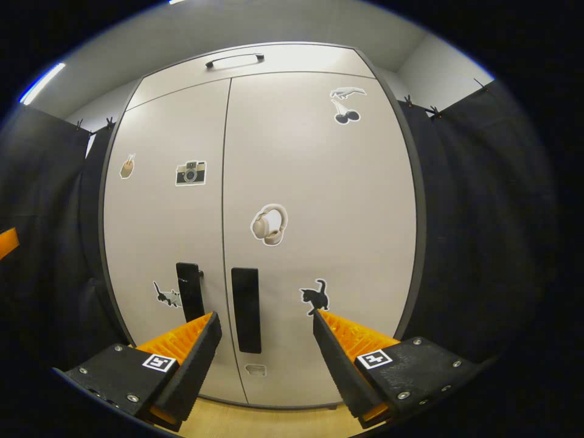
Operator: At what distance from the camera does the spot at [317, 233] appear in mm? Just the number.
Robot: 223
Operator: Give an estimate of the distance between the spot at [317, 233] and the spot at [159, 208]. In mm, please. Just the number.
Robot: 214
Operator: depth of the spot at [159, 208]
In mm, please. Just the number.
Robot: 224
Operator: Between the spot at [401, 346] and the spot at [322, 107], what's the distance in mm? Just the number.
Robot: 291
